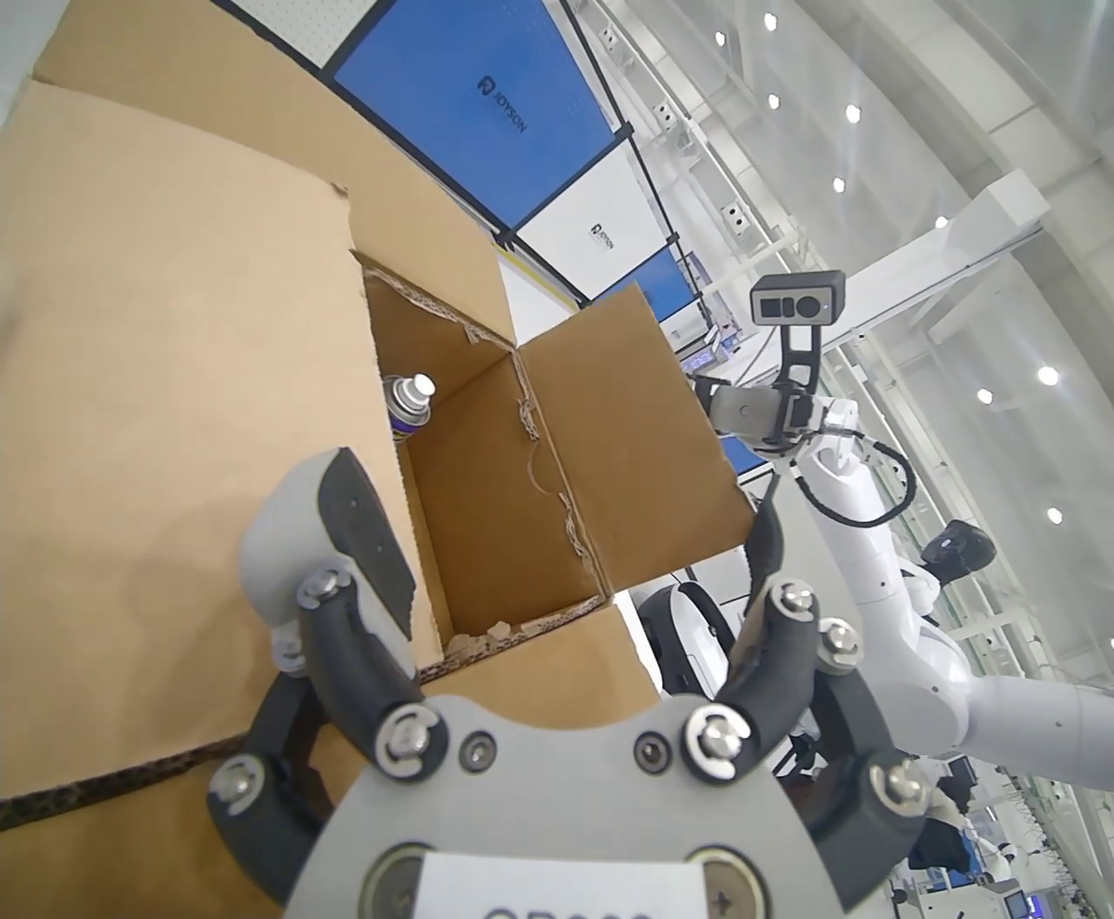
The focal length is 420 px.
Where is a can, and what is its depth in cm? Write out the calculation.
Location: (410, 405)
Edges: (407, 376), (416, 431)
Size in the image = √((416 - 407)² + (431 - 376)²) = 56 px
Physical size ≈ 4.2 cm
Distance = focal length × physical size / size in the image = 420 × 4.2 / 56 = 31.5 cm
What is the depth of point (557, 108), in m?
2.302
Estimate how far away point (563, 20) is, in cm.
187.7
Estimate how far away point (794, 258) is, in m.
7.222
